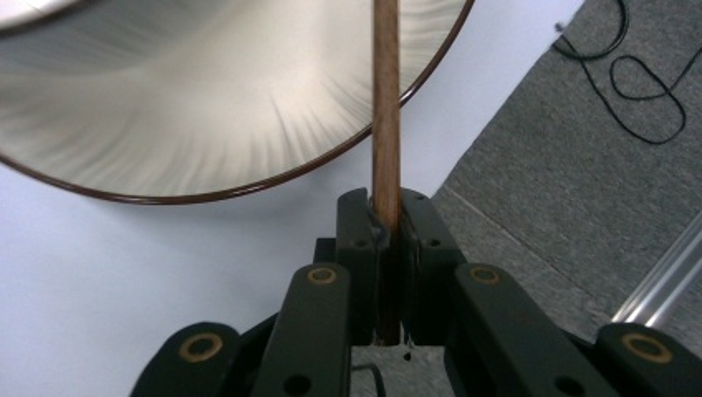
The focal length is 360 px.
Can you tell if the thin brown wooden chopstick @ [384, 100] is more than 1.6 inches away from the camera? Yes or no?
Yes

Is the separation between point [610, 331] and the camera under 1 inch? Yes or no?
No

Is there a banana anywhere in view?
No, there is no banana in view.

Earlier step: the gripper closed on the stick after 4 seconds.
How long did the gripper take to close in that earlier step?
4 seconds

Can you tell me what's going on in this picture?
A black gripper holds a thin brown wooden stick over a white surface, beside a large cream dish with a brown rim, with grey carpet and a black cable to the right.

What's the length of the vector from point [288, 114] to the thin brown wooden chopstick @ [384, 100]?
Somewhere around 1.6 inches.

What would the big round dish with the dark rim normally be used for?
It is normally used for holding or serving food.

